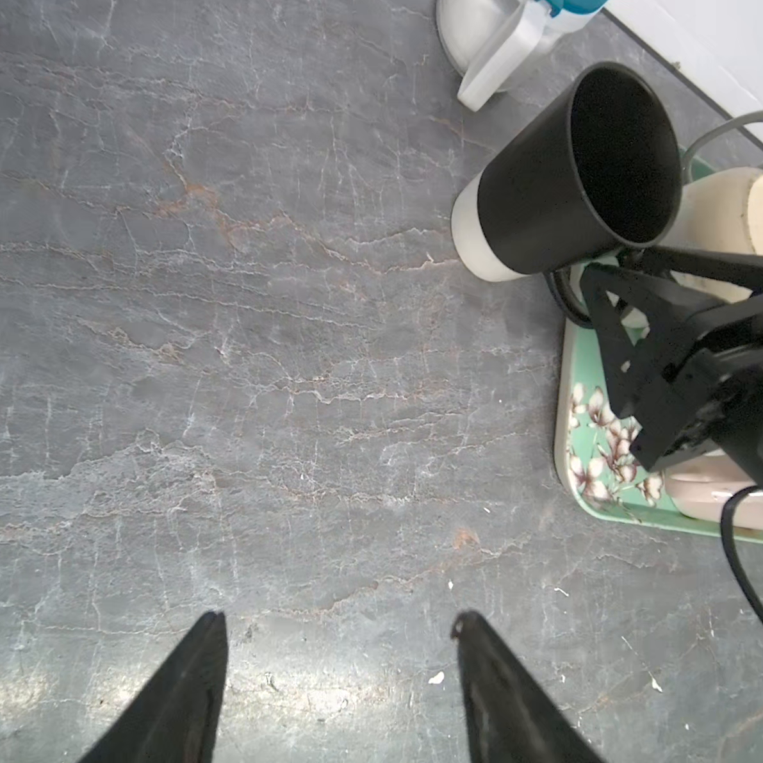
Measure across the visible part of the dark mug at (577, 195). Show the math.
Physical size ~ 7.9 cm
Edges: (517, 134), (625, 245)
Size in pixels = sqrt((625 - 517)**2 + (245 - 134)**2) = 155 px
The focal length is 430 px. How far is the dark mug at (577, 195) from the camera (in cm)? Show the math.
Distance from the camera = focal length * physical size / size in pixels = 430 * 7.9 / 155 = 21.9 cm
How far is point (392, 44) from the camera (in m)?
0.288
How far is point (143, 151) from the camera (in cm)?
22.4
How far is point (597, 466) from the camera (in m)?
0.336
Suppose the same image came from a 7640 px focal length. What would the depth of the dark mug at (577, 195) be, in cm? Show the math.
Distance from the camera = focal length * physical size / size in pixels = 7640 * 7.9 / 155 = 389.4 cm
